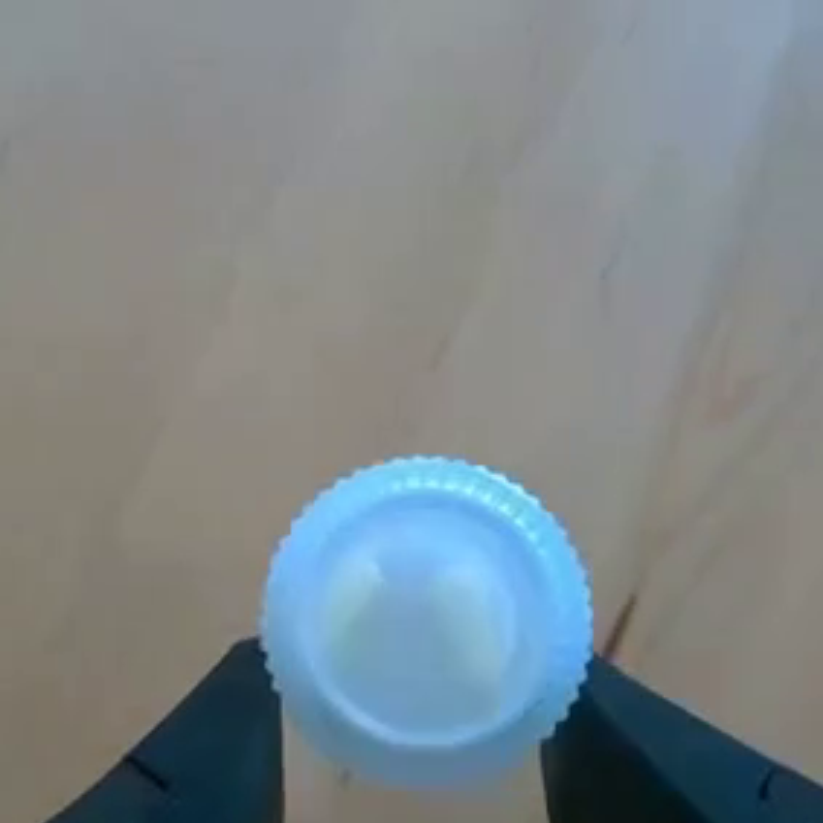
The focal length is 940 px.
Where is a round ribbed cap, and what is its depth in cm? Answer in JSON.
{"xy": [292, 690], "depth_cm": 8.4}
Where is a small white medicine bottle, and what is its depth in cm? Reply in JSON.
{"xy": [423, 617], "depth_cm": 8.2}
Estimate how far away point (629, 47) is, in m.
0.218
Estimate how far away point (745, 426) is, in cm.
18.9
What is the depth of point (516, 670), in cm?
8.1
